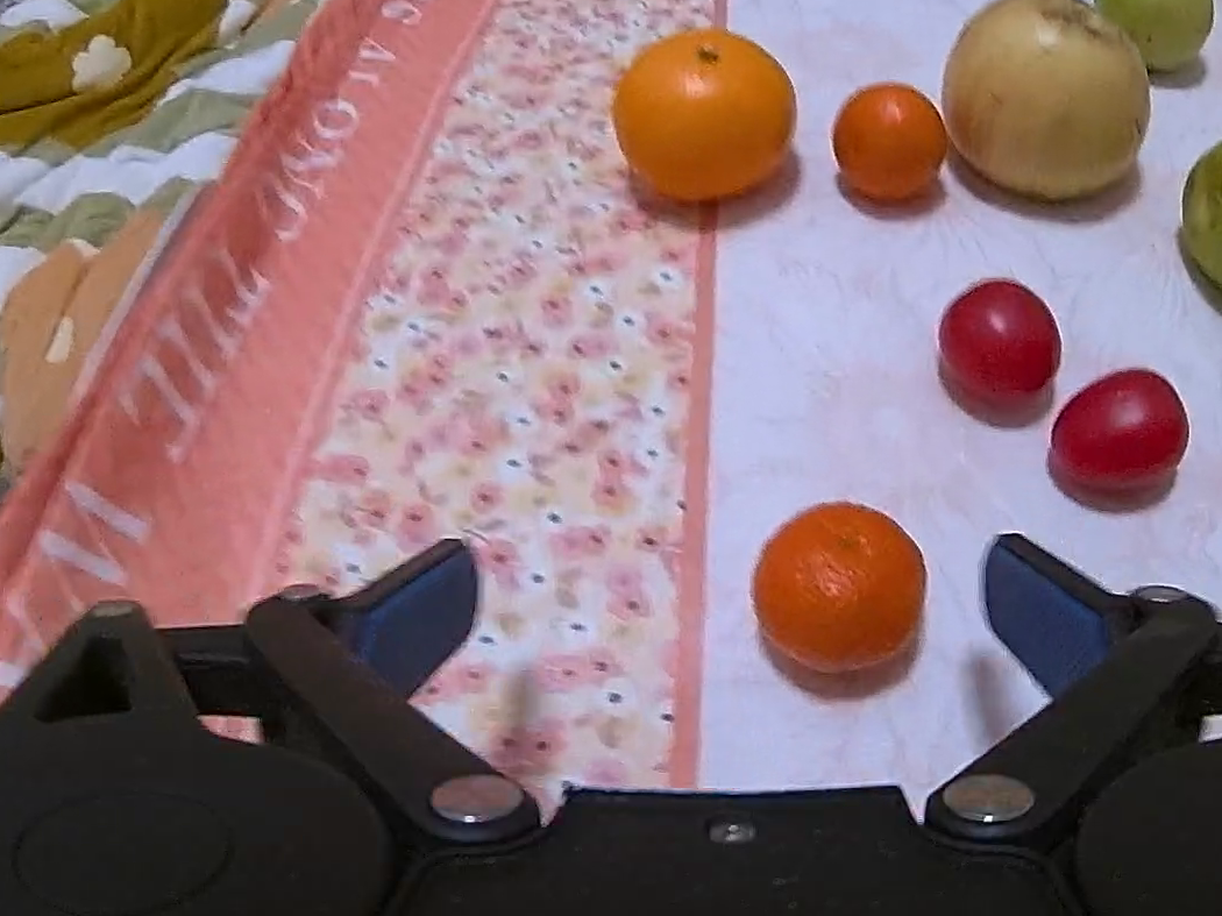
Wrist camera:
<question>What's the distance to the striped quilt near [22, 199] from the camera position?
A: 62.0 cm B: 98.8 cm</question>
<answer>A</answer>
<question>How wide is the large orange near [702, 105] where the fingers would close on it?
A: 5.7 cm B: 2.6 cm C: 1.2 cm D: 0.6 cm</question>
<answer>A</answer>
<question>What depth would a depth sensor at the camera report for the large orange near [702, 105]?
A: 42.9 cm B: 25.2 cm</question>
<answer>B</answer>
